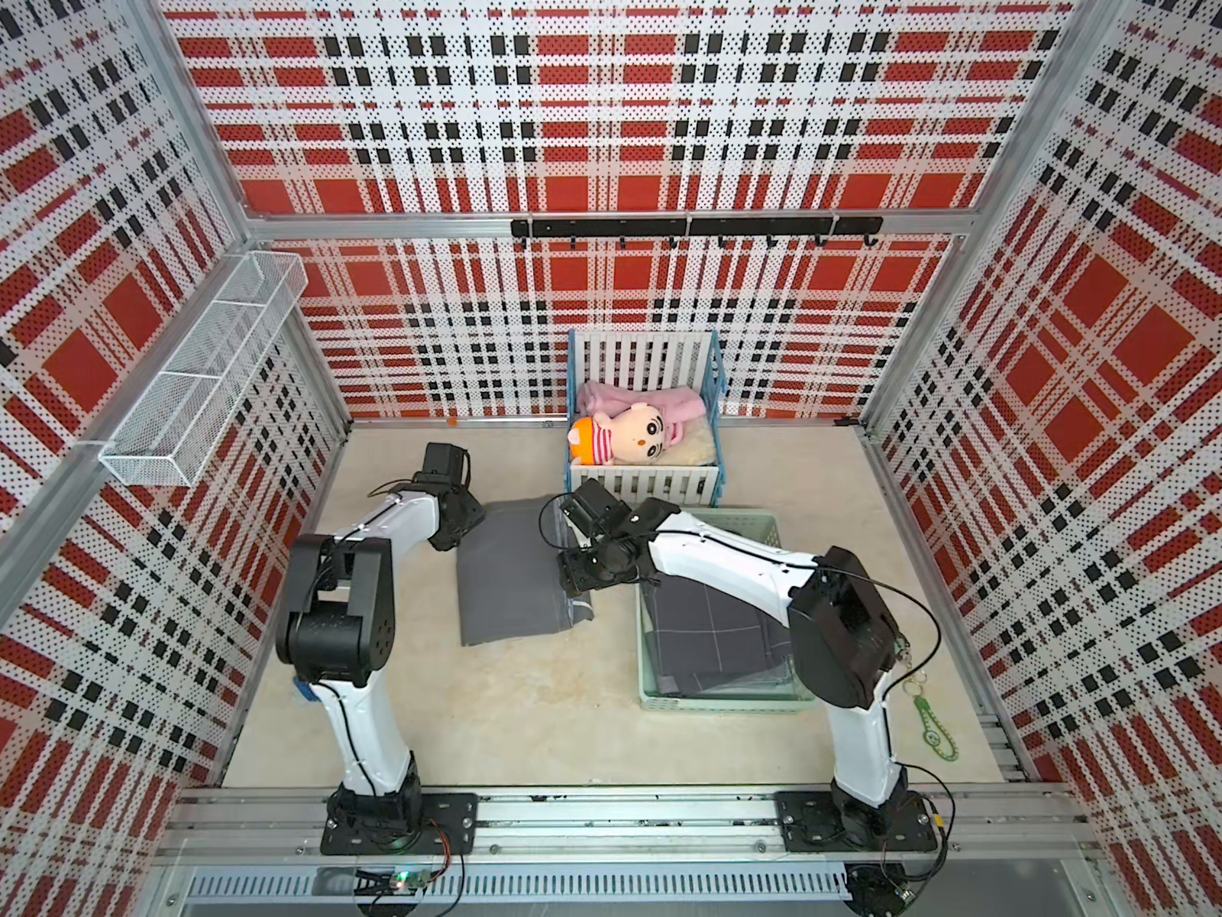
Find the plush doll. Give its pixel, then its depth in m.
(637, 433), 1.013 m
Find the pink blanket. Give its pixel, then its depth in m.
(593, 398), 1.083 m
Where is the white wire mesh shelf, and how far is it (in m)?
(168, 435), 0.699 m
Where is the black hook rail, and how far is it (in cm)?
(822, 228), 91.0 cm
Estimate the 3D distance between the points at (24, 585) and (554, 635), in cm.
63.5
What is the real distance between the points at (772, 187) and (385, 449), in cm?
89.4
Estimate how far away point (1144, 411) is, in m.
0.671
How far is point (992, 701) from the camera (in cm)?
90.0
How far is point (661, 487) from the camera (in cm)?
105.7
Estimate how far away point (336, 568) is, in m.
0.566
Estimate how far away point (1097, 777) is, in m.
0.738
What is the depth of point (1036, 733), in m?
0.835
